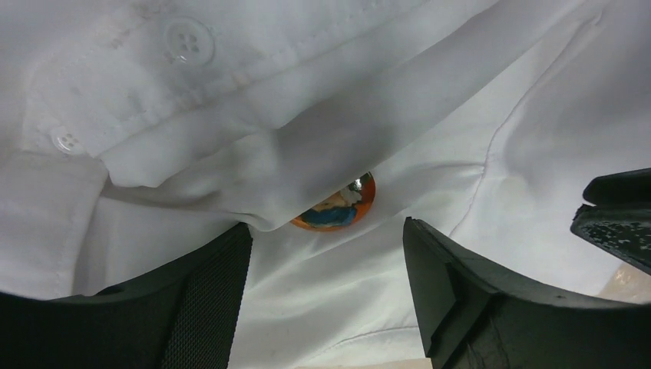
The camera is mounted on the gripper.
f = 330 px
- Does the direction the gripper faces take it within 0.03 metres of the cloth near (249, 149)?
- no
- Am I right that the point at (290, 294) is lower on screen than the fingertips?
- Yes.
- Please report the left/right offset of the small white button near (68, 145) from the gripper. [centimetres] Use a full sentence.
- Relative to the jaws, the side-to-side position of the small white button near (68, 145) is 8.5 centimetres to the left.
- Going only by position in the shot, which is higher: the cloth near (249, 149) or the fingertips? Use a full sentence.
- The cloth near (249, 149) is higher in the shot.
